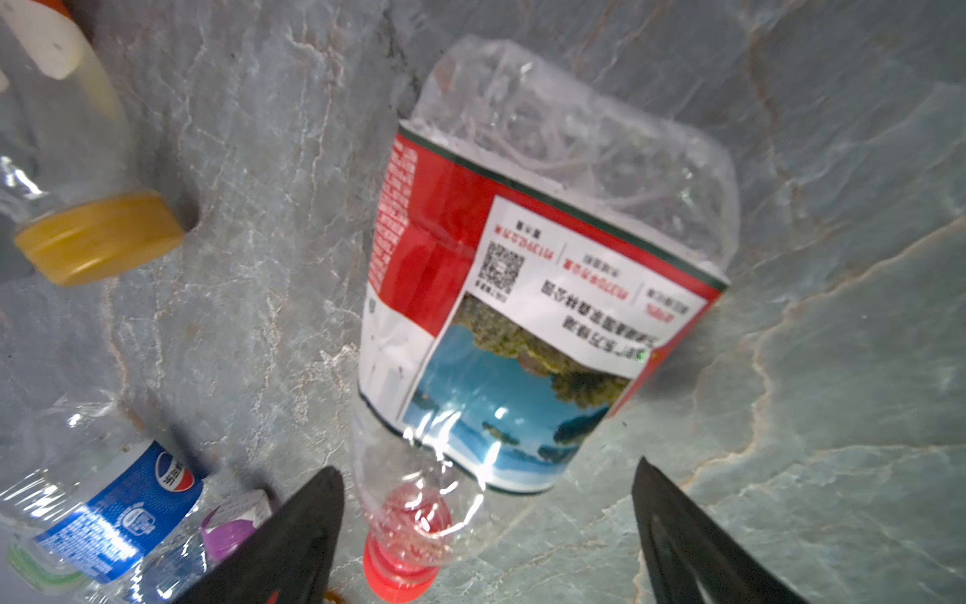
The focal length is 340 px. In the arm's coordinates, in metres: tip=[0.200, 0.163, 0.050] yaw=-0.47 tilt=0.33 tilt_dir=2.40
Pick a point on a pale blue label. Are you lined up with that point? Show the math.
Pale blue label: at (126, 521)
Spot straight below the gripper: (484, 484)
Gap right in the picture ≈ -0.202 m
Gap up in the picture ≈ -0.094 m
Picture right, in the arm's axes = (cos(yaw), sin(yaw)) = (cos(-0.47), sin(-0.47)) = (0.892, -0.453)
Picture up, in the arm's axes = (-sin(yaw), cos(yaw)) = (0.453, 0.892)
Move = gap right × picture right + gap up × picture up = -0.202 × (0.892, -0.453) + (-0.094) × (0.453, 0.892) = (-0.223, 0.008) m
Target = tip + move = (0.200, 0.163) + (-0.223, 0.008) = (-0.023, 0.171) m
Distance to move = √((-0.223)² + 0.008²) = 0.223 m
Lined up (within 0.02 m)? 0.223 ≥ 0.02, so no
